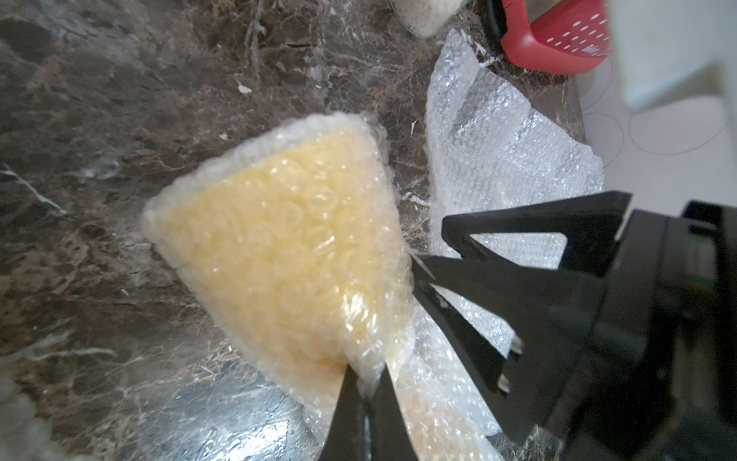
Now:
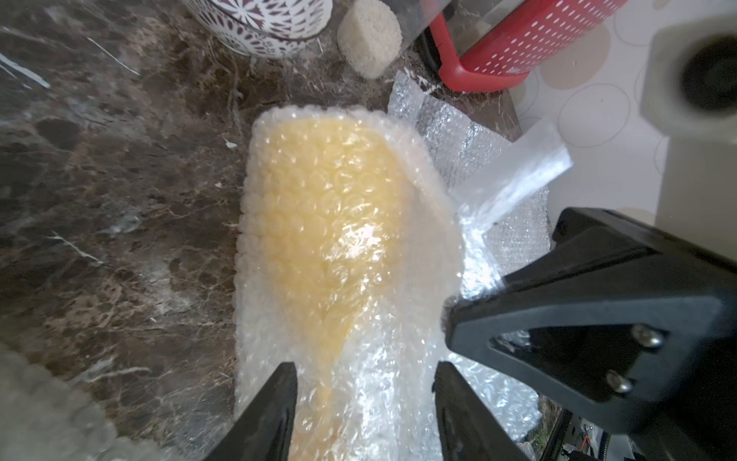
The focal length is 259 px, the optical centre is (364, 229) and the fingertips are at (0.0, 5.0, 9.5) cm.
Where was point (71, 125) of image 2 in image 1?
[41, 32]
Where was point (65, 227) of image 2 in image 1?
[21, 161]
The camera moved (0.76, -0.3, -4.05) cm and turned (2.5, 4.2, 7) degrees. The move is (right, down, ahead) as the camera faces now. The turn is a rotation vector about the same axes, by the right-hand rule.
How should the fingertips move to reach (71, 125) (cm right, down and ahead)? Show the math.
In image 1: (41, 32)
Lens distortion: small
Without the rotation = (41, 32) rotated by (-2.5, -4.2, -7) degrees = (-25, 74)
Shift in x = -25 - 71 = -96 px
Pixels from centre = -25 - 364 = -389 px
Depth = (focal length * move right - pixels from centre * move ahead) / shift = (259 * 0.76 - (-389) * (-4.05)) / (-96) = (196.84 - 1575.45) / (-96) = -1378.61 / (-96) = 14.4 cm
Right of the camera: about -16.4 cm
Down from the camera: about -5.5 cm
From the fingertips = (right, down, depth) - fingertips = (-16.4, -5.5, 14.4) - (0.0, 5.0, 9.5) = (-16.4, -10.5, 4.9) cm
Between the fingers? no
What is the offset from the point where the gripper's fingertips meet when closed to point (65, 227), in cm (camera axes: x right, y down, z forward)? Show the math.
In image 1: (21, 161)
Lens distortion: small
Without the rotation = (21, 161) rotated by (-2.5, -4.2, -7) degrees = (-40, 214)
Shift in x = -40 - 65 = -105 px
Pixels from centre = -40 - 364 = -404 px
Depth = (focal length * move right - pixels from centre * move ahead) / shift = (259 * 0.76 - (-404) * (-4.05)) / (-105) = (196.84 - 1636.2) / (-105) = -1439.36 / (-105) = 13.7 cm
Right of the camera: about -16.0 cm
Down from the camera: about -0.1 cm
From the fingertips = (right, down, depth) - fingertips = (-16.0, -0.1, 13.7) - (0.0, 5.0, 9.5) = (-16.0, -5.1, 4.2) cm
Between the fingers? no
